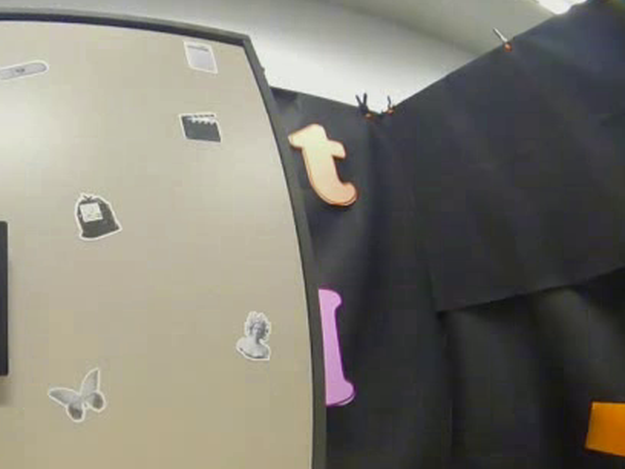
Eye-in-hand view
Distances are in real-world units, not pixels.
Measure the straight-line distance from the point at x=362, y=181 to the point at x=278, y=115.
~0.91 m
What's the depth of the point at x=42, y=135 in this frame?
~0.45 m
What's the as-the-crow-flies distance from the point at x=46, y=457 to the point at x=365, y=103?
~1.66 m
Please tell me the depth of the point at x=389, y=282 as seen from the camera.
~1.40 m
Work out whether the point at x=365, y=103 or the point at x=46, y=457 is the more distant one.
the point at x=365, y=103
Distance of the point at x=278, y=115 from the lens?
~0.64 m
